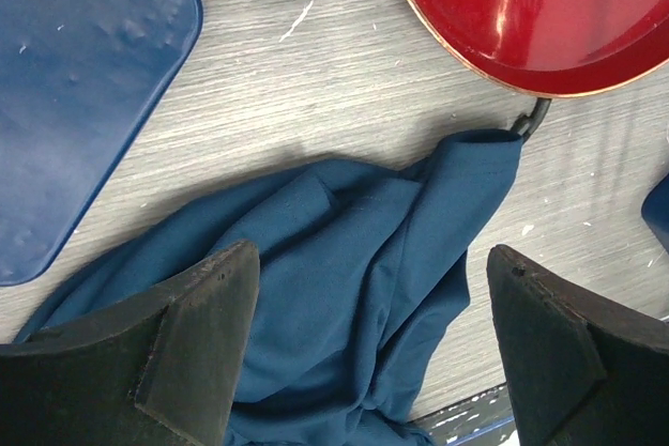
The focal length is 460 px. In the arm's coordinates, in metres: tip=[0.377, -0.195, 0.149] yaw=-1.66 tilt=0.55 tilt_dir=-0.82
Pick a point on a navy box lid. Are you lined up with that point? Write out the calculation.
Navy box lid: at (31, 93)
Where the gripper would land: (285, 126)
Error right in the picture: about -0.110 m
Error up in the picture: about 0.032 m
Picture right, in the arm's axes = (cos(yaw), sin(yaw)) = (cos(-1.66), sin(-1.66)) = (-0.089, -0.996)
Picture up, in the arm's axes = (-sin(yaw), cos(yaw)) = (0.996, -0.089)
Move = error right * picture right + error up * picture up = -0.110 * (-0.089, -0.996) + 0.032 * (0.996, -0.089) = (0.042, 0.107) m
New position = tip + move = (0.377, -0.195) + (0.042, 0.107) = (0.419, -0.088) m
Distance to move = sqrt(0.042^2 + 0.107^2) = 0.115 m
Lined up (within 0.02 m)? 0.115 >= 0.02, so no
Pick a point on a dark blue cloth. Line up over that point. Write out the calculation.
Dark blue cloth: at (353, 243)
Where the gripper would land: (285, 126)
Error right in the picture: about 0.026 m
Error up in the picture: about -0.063 m
Picture right, in the arm's axes = (cos(yaw), sin(yaw)) = (cos(-1.66), sin(-1.66)) = (-0.089, -0.996)
Picture up, in the arm's axes = (-sin(yaw), cos(yaw)) = (0.996, -0.089)
Move = error right * picture right + error up * picture up = 0.026 * (-0.089, -0.996) + (-0.063) * (0.996, -0.089) = (-0.065, -0.020) m
New position = tip + move = (0.377, -0.195) + (-0.065, -0.020) = (0.312, -0.215) m
Distance to move = sqrt((-0.065)^2 + (-0.020)^2) = 0.068 m
Lined up already (within 0.02 m)? 0.068 >= 0.02, so no
